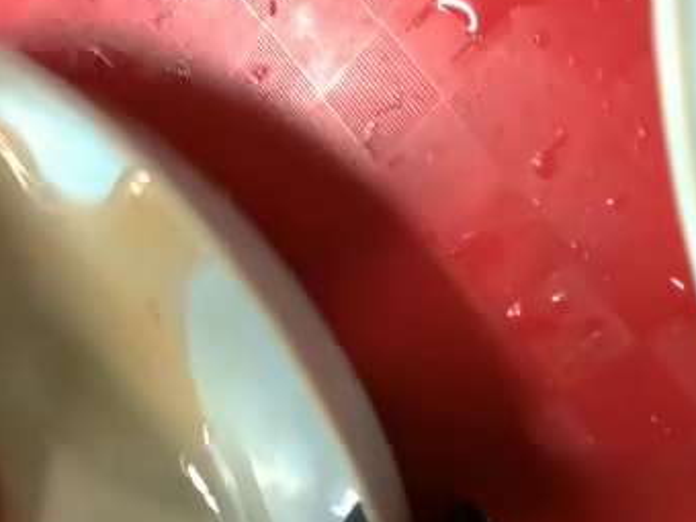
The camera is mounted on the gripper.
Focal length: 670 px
Say the depth of the surface at (177,119).
(1) 0.025 m (2) 0.012 m (3) 0.051 m (4) 0.104 m
=> 4
closer to camera: the surface at (295,142) or the surface at (586,127)?
(1) the surface at (295,142) (2) the surface at (586,127)
=> 2
Say the depth of the surface at (312,197).
(1) 0.147 m (2) 0.095 m
=> 2
What's the z-distance of the surface at (658,402) from the camera?
(1) 0.155 m (2) 0.076 m (3) 0.317 m
=> 2
What's the range from the camera to the surface at (316,105)?
(1) 0.092 m (2) 0.195 m (3) 0.415 m (4) 0.883 m
=> 1
Give me the depth of the surface at (531,402).
(1) 0.179 m (2) 0.085 m
=> 2
